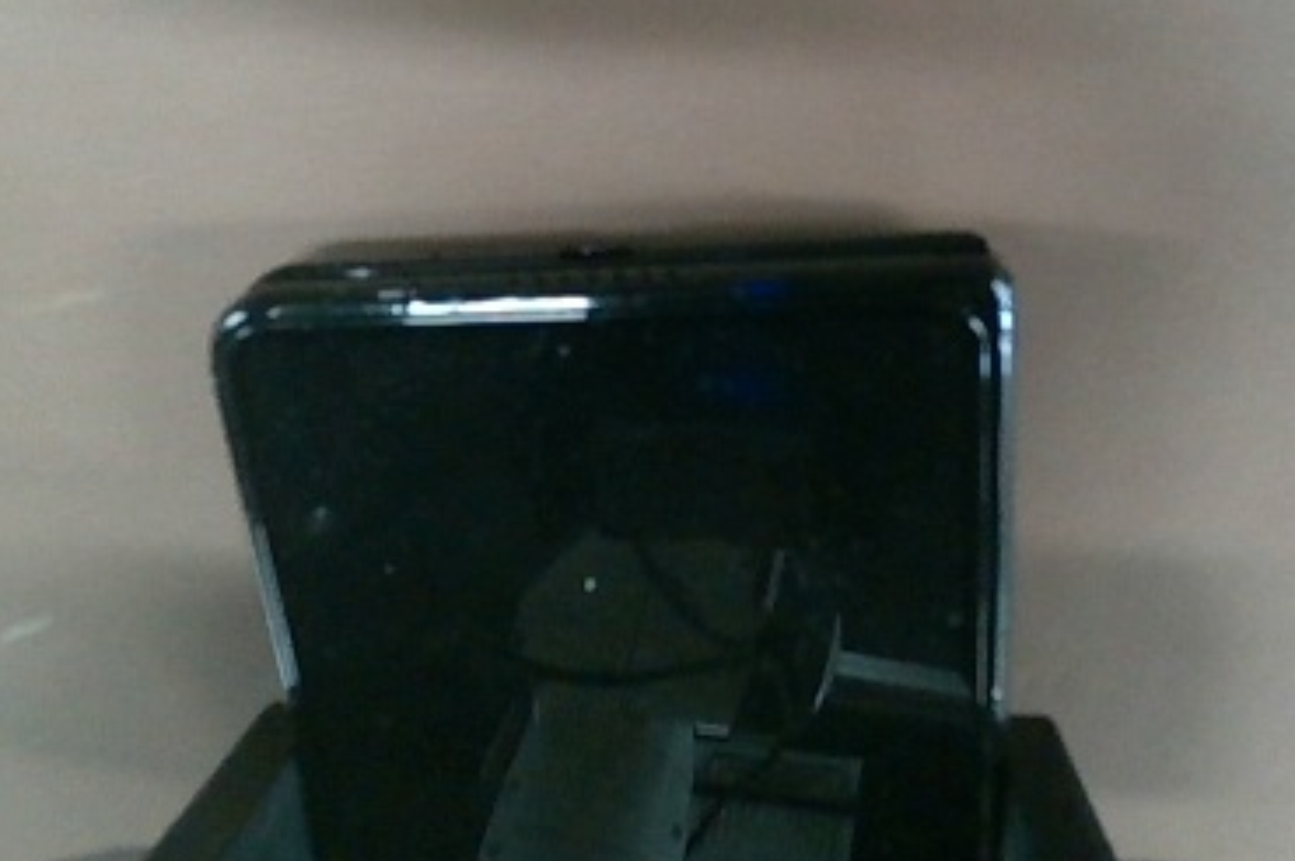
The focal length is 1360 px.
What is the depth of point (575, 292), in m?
0.12
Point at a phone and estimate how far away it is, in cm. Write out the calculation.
Location: (579, 491)
Endpoints: (286, 677), (1003, 667)
Span in the image = sqrt((1003 - 286)^2 + (677 - 667)^2) = 717 px
True span ≈ 7.0 cm
Depth = focal length * true span / span in the image = 1360 * 7.0 / 717 = 13.3 cm
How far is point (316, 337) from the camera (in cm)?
11.9
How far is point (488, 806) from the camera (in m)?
0.14
